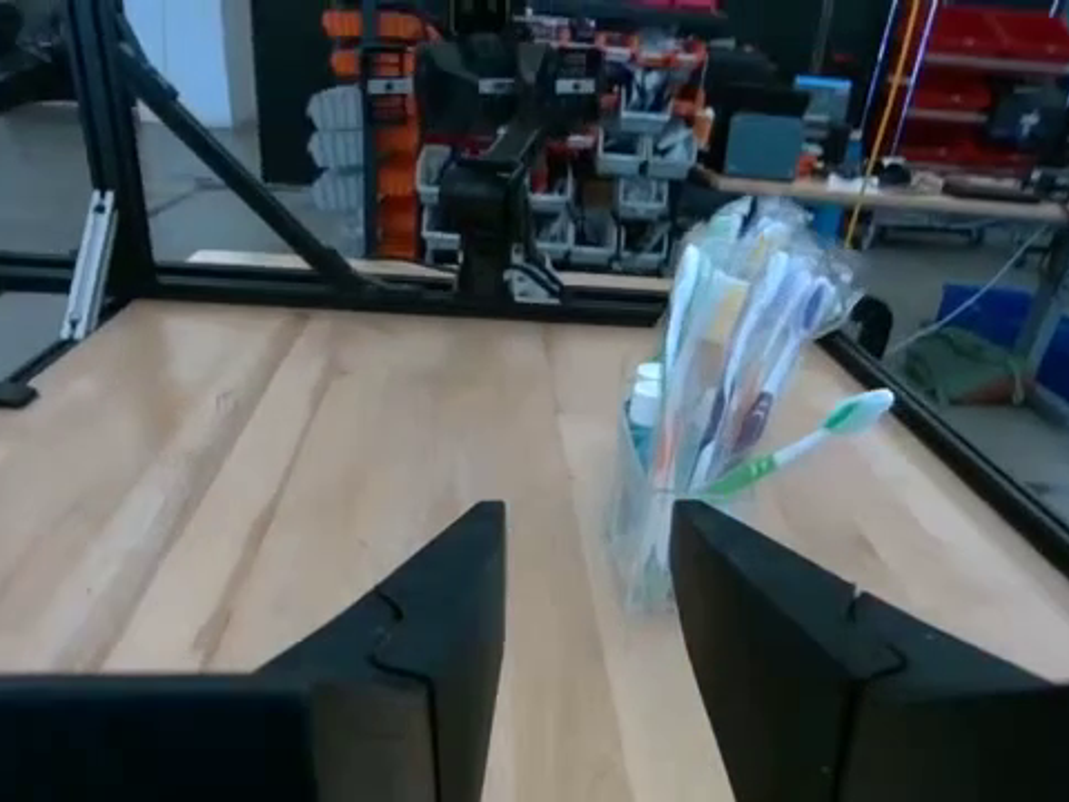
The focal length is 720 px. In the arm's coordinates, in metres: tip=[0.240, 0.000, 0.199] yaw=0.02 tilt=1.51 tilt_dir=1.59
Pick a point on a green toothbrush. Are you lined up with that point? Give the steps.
Green toothbrush: at (805, 442)
Where the gripper would land if it went straight down: below the picture
Offset right in the picture ≈ 0.119 m
Offset up in the picture ≈ 0.187 m
Picture right, in the arm's axes = (cos(yaw), sin(yaw)) = (cos(0.02), sin(0.02)) = (1.000, 0.020)
Picture up, in the arm's axes = (-sin(yaw), cos(yaw)) = (-0.020, 1.000)
Move = offset right × picture right + offset up × picture up = 0.119 × (1.000, 0.020) + 0.187 × (-0.020, 1.000) = (0.115, 0.189) m
New position = tip + move = (0.240, 0.000) + (0.115, 0.189) = (0.355, 0.189) m
Distance to move = √(0.115² + 0.189²) = 0.221 m
Lined up (within 0.02 m)? 0.221 ≥ 0.02, so no
